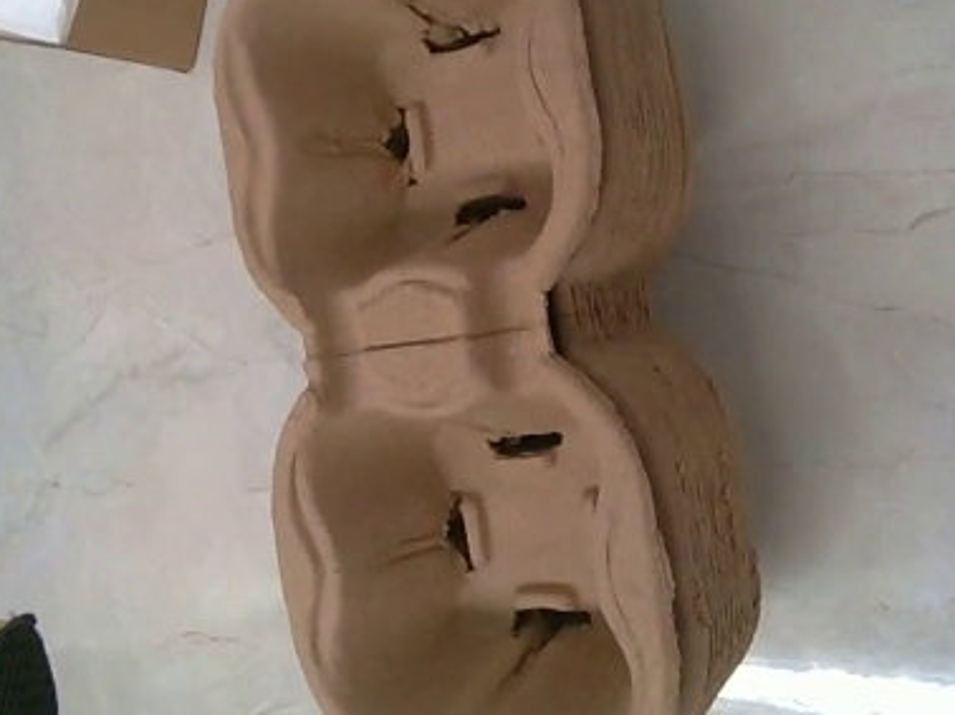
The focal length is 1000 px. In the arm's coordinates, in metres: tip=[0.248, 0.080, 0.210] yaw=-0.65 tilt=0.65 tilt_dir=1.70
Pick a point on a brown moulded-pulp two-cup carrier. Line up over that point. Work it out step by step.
Brown moulded-pulp two-cup carrier: at (519, 567)
Going straight down, the gripper lands at: (863, 406)
Error right in the image ~ -0.080 m
Error up in the image ~ -0.041 m
Image right, in the arm's axes = (cos(yaw), sin(yaw)) = (cos(-0.65), sin(-0.65)) = (0.796, -0.605)
Image up, in the arm's axes = (-sin(yaw), cos(yaw)) = (0.605, 0.796)
Move = error right * image right + error up * image up = -0.080 * (0.796, -0.605) + (-0.041) * (0.605, 0.796) = (-0.088, 0.016) m
Target = tip + move = (0.248, 0.080) + (-0.088, 0.016) = (0.160, 0.096) m
Length of the move = sqrt((-0.088)**2 + 0.016**2) = 0.089 m
Lined up to begin with (within 0.02 m)? 0.089 >= 0.02, so no
